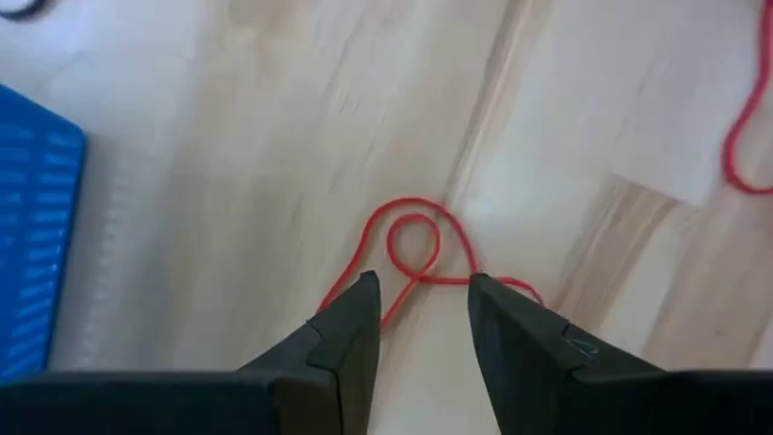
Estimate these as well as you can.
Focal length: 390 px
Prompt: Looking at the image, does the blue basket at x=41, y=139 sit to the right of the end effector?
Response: No

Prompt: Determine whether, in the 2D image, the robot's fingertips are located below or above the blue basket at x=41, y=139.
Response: In the 2D image, the robot's fingertips are below the blue basket at x=41, y=139.

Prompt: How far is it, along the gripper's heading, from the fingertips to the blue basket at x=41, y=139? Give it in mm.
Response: 36 millimeters ahead.

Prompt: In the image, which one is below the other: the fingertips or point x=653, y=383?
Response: Point x=653, y=383 appears below the fingertips in the image.

